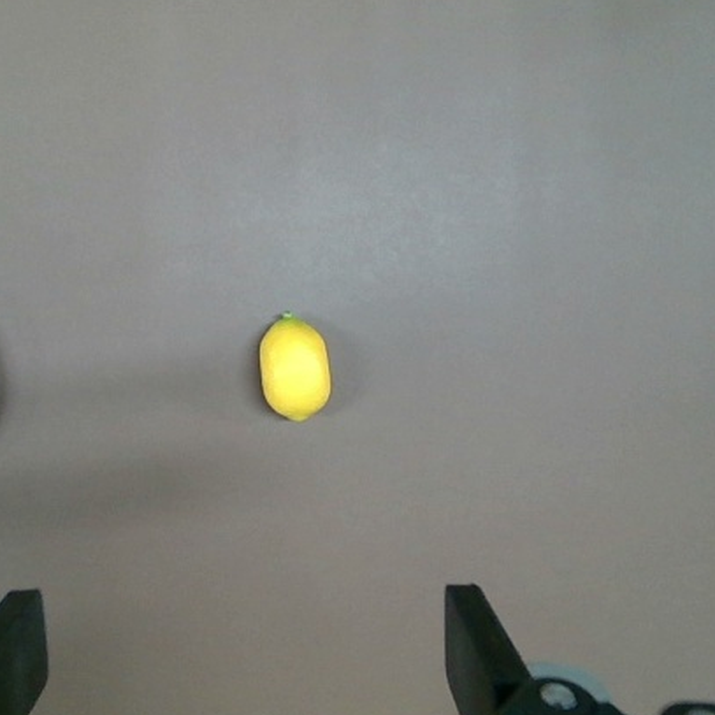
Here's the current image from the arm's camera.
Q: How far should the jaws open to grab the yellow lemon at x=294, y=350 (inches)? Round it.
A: 2 in
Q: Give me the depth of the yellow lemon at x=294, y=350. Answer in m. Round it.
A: 0.56 m
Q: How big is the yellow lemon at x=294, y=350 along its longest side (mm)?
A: 86 mm
